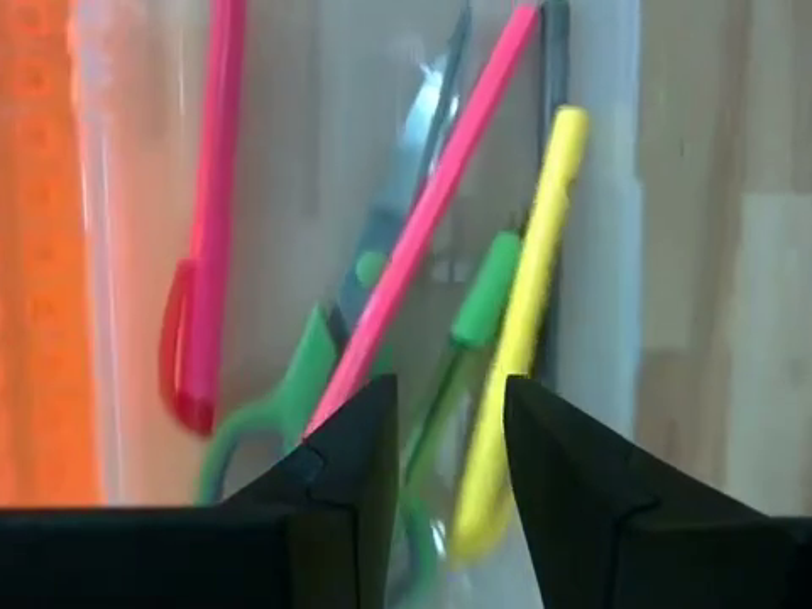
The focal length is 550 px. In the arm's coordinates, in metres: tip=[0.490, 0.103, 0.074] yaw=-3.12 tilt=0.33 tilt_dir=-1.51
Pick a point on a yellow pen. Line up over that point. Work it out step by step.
Yellow pen: pixel (528, 279)
Going straight down, the gripper lands at: (447, 371)
Gap right in the picture ≈ 0.023 m
Gap up in the picture ≈ 0.027 m
Picture right, in the arm's axes = (cos(yaw), sin(yaw)) = (cos(-3.12), sin(-3.12)) = (-1.000, -0.022)
Picture up, in the arm's axes = (-sin(yaw), cos(yaw)) = (0.022, -1.000)
Move = gap right × picture right + gap up × picture up = 0.023 × (-1.000, -0.022) + 0.027 × (0.022, -1.000) = (-0.022, -0.028) m
Target = tip + move = (0.490, 0.103) + (-0.022, -0.028) = (0.468, 0.075) m
Length of the move = √((-0.022)² + (-0.028)²) = 0.036 m
Lined up to begin with (within 0.02 m)? 0.036 ≥ 0.02, so no
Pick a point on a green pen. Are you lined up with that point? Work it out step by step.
Green pen: pixel (477, 305)
Going straight down, the gripper lands at: (447, 371)
Gap right in the picture ≈ 0.008 m
Gap up in the picture ≈ 0.020 m
Picture right, in the arm's axes = (cos(yaw), sin(yaw)) = (cos(-3.12), sin(-3.12)) = (-1.000, -0.022)
Picture up, in the arm's axes = (-sin(yaw), cos(yaw)) = (0.022, -1.000)
Move = gap right × picture right + gap up × picture up = 0.008 × (-1.000, -0.022) + 0.020 × (0.022, -1.000) = (-0.008, -0.020) m
Target = tip + move = (0.490, 0.103) + (-0.008, -0.020) = (0.482, 0.083) m
Length of the move = √((-0.008)² + (-0.020)²) = 0.022 m
Lined up (within 0.02 m)? 0.022 ≥ 0.02, so no
